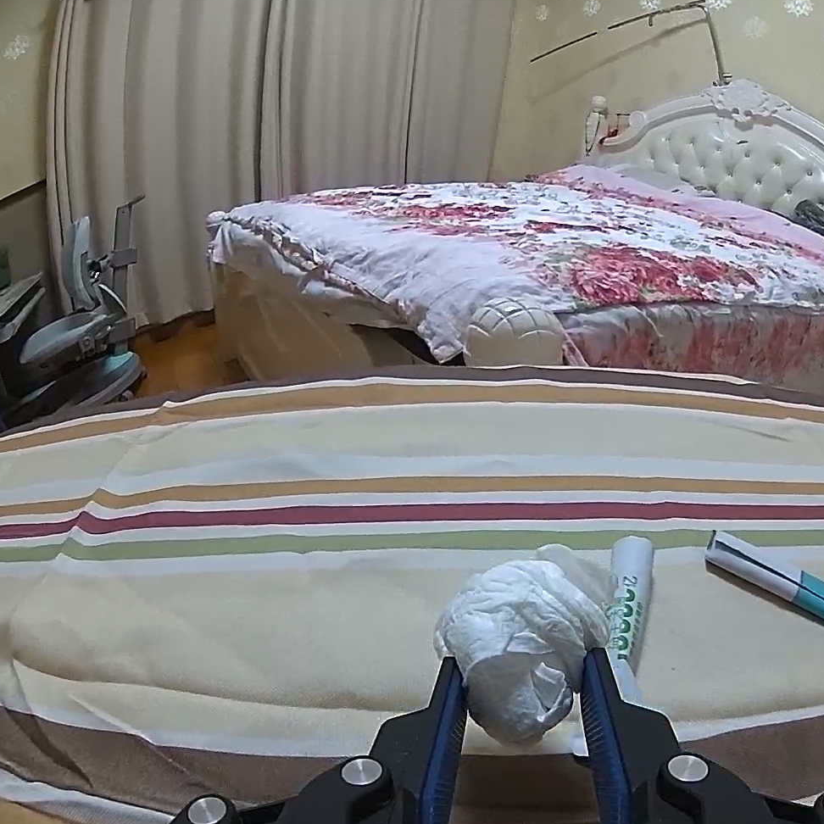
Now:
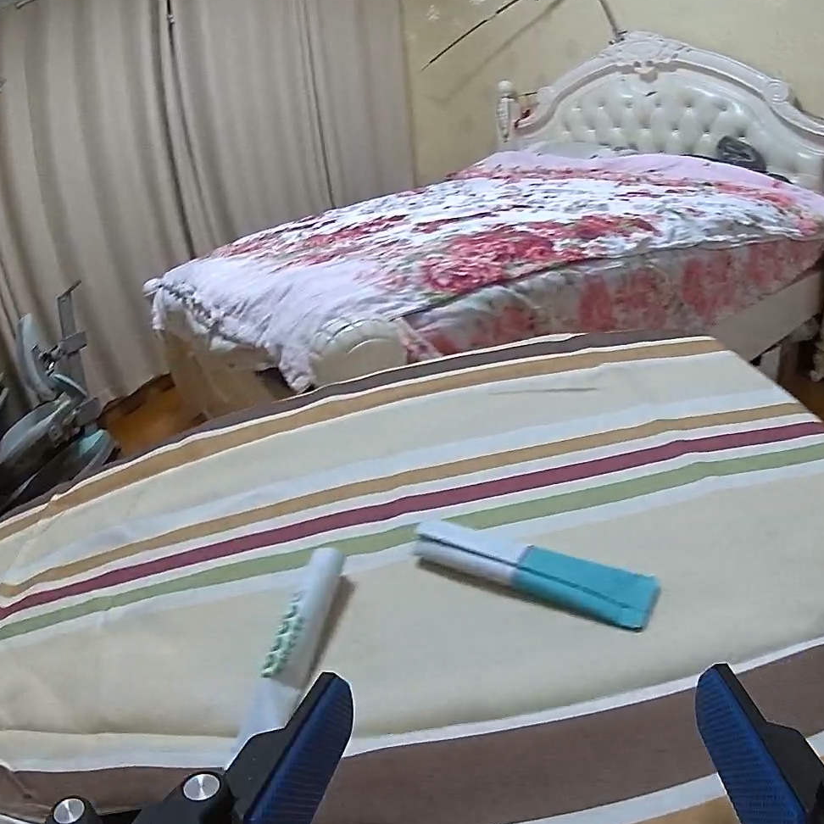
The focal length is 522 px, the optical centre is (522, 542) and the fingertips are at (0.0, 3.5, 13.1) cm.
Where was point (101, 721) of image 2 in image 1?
[333, 697]
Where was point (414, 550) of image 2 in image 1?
[706, 555]
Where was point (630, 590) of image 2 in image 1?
out of view
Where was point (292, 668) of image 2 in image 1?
[634, 652]
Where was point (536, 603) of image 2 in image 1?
[807, 617]
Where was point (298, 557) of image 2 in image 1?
[569, 538]
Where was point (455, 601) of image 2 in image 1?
[748, 606]
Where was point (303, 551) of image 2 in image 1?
[574, 534]
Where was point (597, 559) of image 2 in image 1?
out of view
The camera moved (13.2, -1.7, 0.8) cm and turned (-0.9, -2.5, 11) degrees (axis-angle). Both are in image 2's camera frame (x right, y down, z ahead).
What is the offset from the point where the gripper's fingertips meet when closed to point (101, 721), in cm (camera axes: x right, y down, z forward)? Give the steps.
In image 1: (333, 697)
Lens distortion: too large to triangulate
Depth ≈ 15.6 cm
Right of the camera ≈ -17.8 cm
Down from the camera ≈ 7.6 cm
Offset = (right, down, depth) − fingertips = (-17.8, 7.6, 15.6) − (0.0, 3.5, 13.1) = (-17.8, 4.1, 2.5) cm
Is that point where the fingertips would close? no
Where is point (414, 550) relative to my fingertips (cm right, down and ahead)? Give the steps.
In image 1: (706, 555)
Lens distortion: small
Corrected for the turn = (706, 555) rotated by (0.9, 2.5, -11) degrees = (730, 509)
Parallax in x = 730 − 414 = 316 px
Pixels from centre = 730 − 522 = 208 px
Depth = (focal length × move right − pixels from centre × move ahead) ÷ parallax = (522 × 13.2 − 208 × 0.8) ÷ 316 = (6890.4 − 166.4) ÷ 316 = 6724 ÷ 316 = 21.3 cm
Right of the camera = (x − centre x) × depth ÷ focal length = (414 − 522) × 21.3 ÷ 522 = -4.4 cm
Down from the camera = (y − centre y) × depth ÷ focal length = (550 − 542) × 21.3 ÷ 522 = 0.3 cm
Offset = (right, down, depth) − fingertips = (-4.4, 0.3, 21.3) − (0.0, 3.5, 13.1) = (-4.4, -3.2, 8.2) cm
Is that point where the fingertips would close? no
